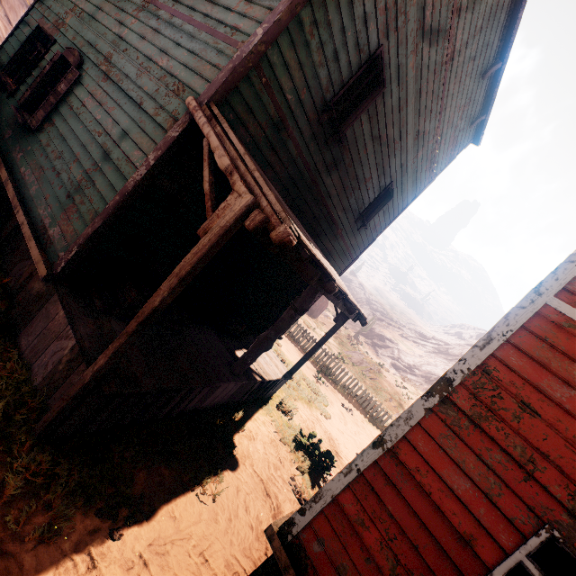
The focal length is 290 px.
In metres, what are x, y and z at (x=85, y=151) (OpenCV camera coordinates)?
(-3.24, -2.17, 4.59)

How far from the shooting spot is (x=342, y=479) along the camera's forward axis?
3309mm

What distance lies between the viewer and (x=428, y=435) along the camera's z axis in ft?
10.2

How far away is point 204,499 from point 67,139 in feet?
20.3

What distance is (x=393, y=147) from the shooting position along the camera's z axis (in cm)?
737

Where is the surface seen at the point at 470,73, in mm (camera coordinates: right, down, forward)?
(4650, -5476, 7348)

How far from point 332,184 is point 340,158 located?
62cm

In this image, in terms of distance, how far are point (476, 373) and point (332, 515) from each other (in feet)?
7.35

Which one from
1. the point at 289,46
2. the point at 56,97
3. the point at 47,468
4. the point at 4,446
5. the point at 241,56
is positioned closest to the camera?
the point at 4,446

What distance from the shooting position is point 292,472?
636 cm

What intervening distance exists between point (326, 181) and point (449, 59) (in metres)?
3.82

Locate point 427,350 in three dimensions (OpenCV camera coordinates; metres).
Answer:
(26.66, 11.99, 55.22)

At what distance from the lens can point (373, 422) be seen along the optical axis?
14.6 meters

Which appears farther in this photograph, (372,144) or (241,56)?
(372,144)

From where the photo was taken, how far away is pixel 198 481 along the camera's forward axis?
170 inches

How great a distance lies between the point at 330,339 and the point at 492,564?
28.3 meters

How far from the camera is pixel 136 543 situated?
3.15 m

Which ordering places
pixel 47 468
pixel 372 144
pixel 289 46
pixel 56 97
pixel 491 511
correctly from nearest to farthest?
pixel 491 511, pixel 47 468, pixel 289 46, pixel 56 97, pixel 372 144

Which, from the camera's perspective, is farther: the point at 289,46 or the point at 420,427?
the point at 289,46

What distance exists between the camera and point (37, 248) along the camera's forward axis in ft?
13.8

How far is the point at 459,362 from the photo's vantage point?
3180mm

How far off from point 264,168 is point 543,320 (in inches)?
176

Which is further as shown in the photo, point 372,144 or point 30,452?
point 372,144
